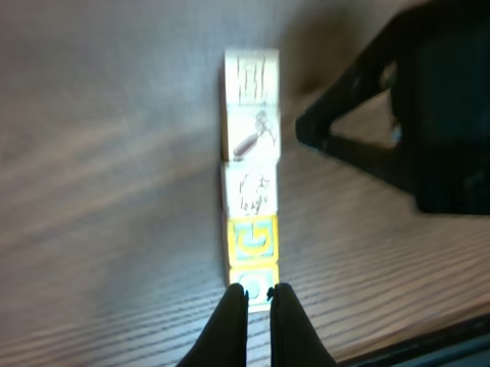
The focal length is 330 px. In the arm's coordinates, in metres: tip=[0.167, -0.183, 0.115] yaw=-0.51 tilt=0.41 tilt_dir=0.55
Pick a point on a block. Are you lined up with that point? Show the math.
Block: at (251, 229)
Where the gripper would land: (215, 216)
Offset right in the picture ≈ 0.018 m
Offset up in the picture ≈ -0.001 m
Picture right, in the arm's axes = (cos(yaw), sin(yaw)) = (cos(-0.51), sin(-0.51)) = (0.873, -0.488)
Picture up, in the arm's axes = (-sin(yaw), cos(yaw)) = (0.488, 0.873)
Move = offset right · picture right + offset up · picture up = 0.018 · (0.873, -0.488) + (-0.001) · (0.488, 0.873) = (0.015, -0.010) m
New position = tip + move = (0.167, -0.183) + (0.015, -0.010) = (0.182, -0.193) m
Distance to move = √(0.015² + (-0.010)²) = 0.018 m
Lined up (within 0.02 m)? 0.018 < 0.02, so yes
